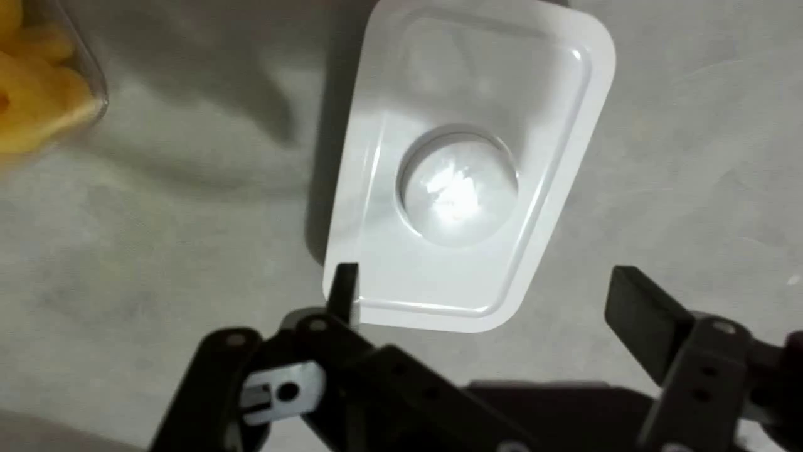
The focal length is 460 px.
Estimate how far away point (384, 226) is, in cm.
21.4
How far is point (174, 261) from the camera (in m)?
0.243
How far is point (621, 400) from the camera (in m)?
0.092
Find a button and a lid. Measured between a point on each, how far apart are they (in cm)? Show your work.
Button: at (460, 191), depth ≈ 20.1 cm
Lid: at (433, 277), depth ≈ 23.2 cm
Gap in the image plane ≈ 4.2 cm
Depth gap = 23.2 − 20.1 = 3.1 cm
Total distance = √(gap in the image plane² + depth gap²) = √(4.2² + 3.1²) = 5.2 cm
